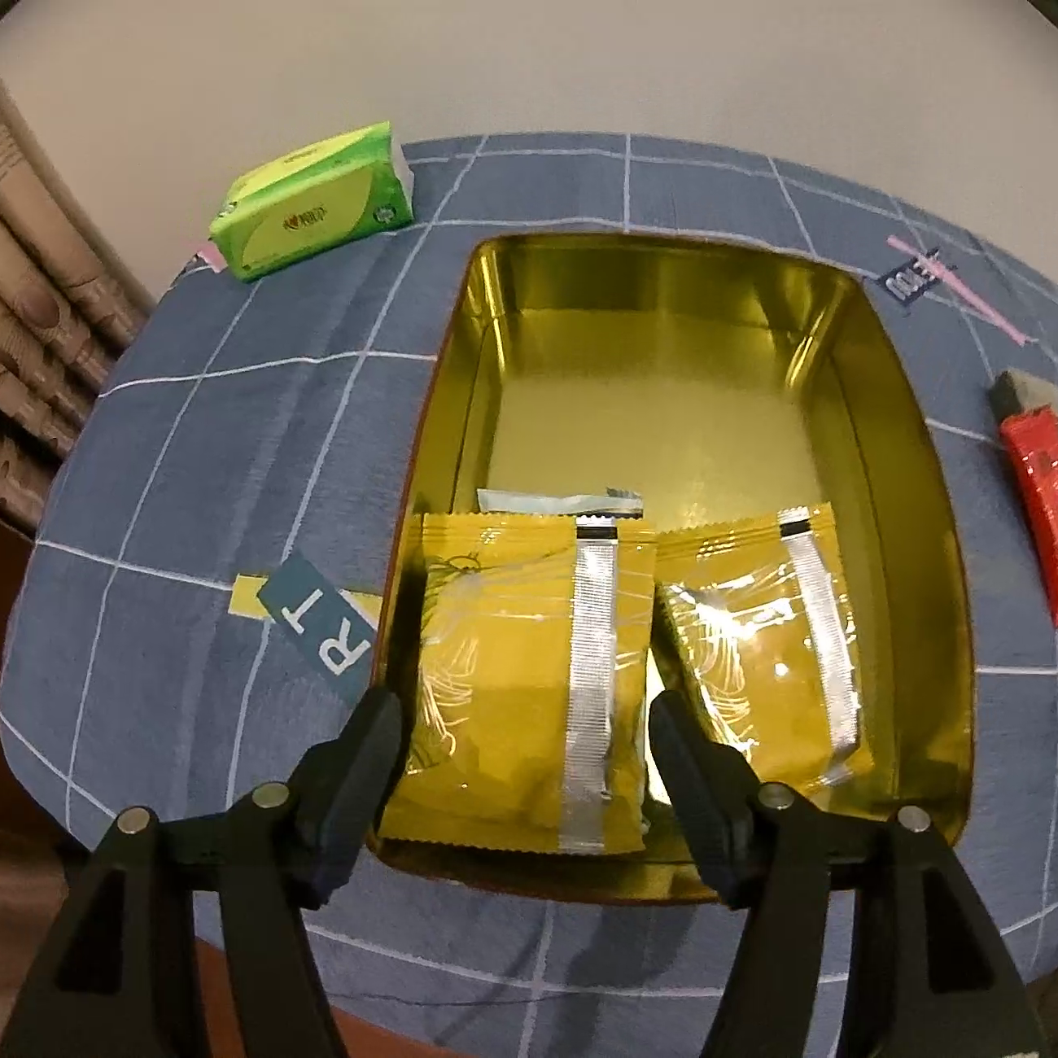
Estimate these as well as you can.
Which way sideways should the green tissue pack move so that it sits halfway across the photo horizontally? right
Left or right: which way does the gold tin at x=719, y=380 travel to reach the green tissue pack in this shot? left
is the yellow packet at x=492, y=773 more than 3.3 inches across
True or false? false
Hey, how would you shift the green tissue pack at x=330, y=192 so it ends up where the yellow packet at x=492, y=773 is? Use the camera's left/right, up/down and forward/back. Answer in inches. 4.5 inches right / 11.4 inches down / 4.5 inches back
